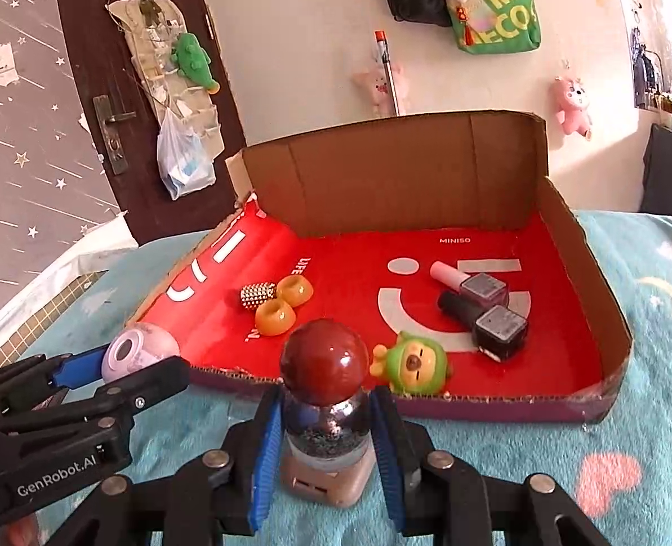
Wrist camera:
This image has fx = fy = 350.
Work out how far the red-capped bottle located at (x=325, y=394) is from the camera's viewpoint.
9.5 cm
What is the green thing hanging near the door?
It is a green plush toy.
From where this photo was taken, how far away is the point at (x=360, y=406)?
10.5 cm
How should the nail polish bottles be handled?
Gently, with caps kept tight.
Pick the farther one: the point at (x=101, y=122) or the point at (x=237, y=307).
The point at (x=101, y=122)
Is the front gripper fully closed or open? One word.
Open
